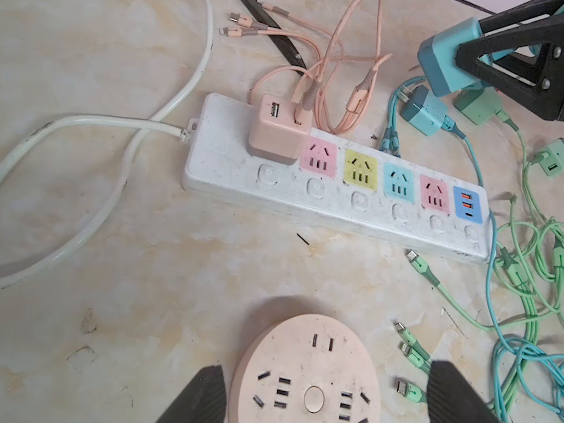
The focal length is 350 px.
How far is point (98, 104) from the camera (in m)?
0.278
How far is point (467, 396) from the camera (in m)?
0.079
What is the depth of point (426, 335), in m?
0.317
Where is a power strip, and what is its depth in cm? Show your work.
Pixel: (351, 189)
Edge pixels: (328, 227), (353, 141)
Size in pixels = √((353 - 328)² + (227 - 141)²) = 90 px
Actual size ≈ 8.2 cm
Distance from the camera = focal length × actual size / size in pixels = 350 × 8.2 / 90 = 31.9 cm
